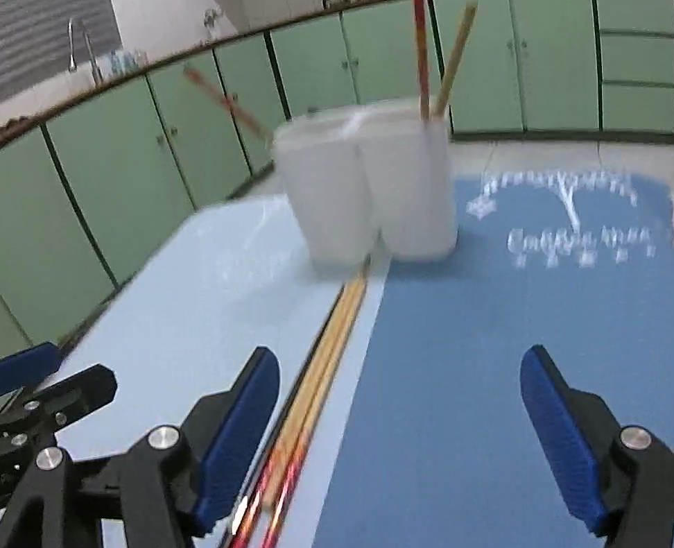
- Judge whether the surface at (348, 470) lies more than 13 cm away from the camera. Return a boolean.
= True
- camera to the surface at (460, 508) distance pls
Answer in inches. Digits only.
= 7.3
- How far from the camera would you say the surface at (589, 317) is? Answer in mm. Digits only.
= 257
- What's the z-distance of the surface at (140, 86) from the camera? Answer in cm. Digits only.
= 145.5
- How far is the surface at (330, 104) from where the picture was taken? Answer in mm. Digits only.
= 2178
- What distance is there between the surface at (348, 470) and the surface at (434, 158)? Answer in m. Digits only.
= 0.228
